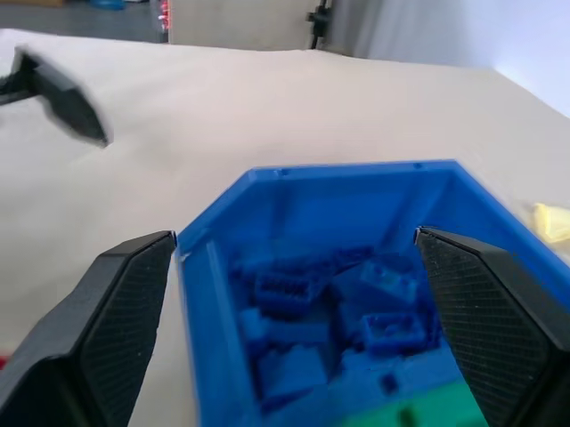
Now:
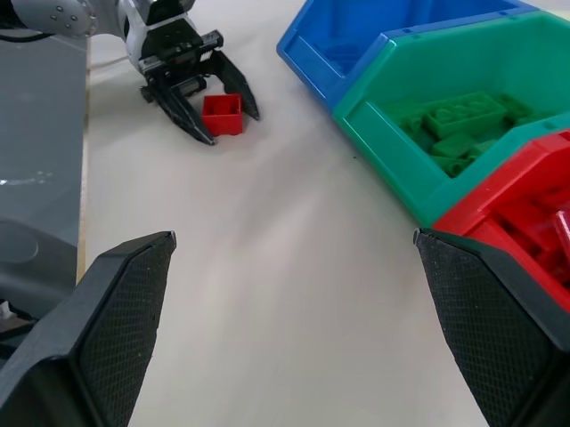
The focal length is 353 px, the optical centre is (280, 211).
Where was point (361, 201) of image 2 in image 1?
out of view
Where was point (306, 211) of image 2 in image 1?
out of view
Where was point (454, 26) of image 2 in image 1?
hidden
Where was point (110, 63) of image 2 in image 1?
out of view
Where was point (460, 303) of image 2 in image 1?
on the gripper
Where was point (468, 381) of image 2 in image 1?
on the gripper
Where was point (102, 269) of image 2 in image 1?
on the gripper
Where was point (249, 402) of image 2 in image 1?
out of view
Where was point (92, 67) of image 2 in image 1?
out of view
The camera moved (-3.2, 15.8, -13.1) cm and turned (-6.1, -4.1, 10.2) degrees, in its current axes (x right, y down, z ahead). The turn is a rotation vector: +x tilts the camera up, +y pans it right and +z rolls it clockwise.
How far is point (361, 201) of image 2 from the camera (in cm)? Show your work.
Same point in image 1: out of view, so can't triangulate
Estimated depth ≈ 25.2 cm
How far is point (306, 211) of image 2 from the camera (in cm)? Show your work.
Same point in image 1: out of view, so can't triangulate
Estimated depth ≈ 25.1 cm
